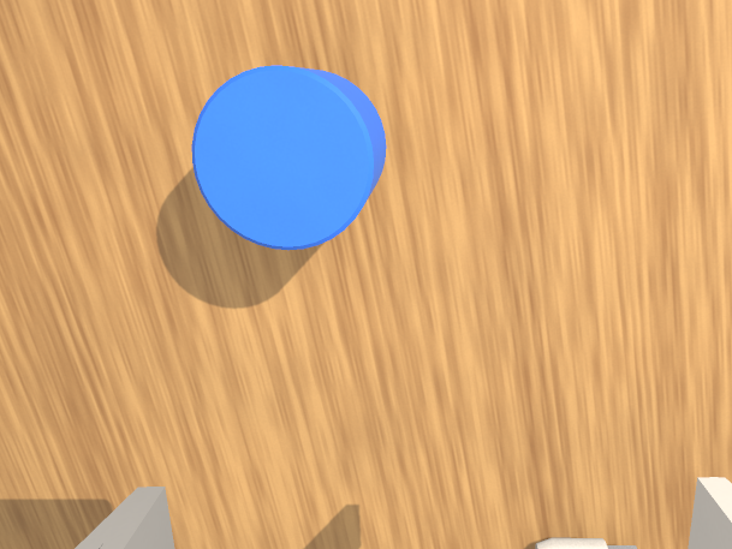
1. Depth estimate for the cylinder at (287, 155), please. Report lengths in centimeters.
about 15.7 cm
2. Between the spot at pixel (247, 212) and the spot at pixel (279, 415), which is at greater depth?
the spot at pixel (279, 415)
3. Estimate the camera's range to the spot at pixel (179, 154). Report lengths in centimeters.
about 20.5 cm
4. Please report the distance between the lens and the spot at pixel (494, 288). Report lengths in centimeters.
about 20.7 cm
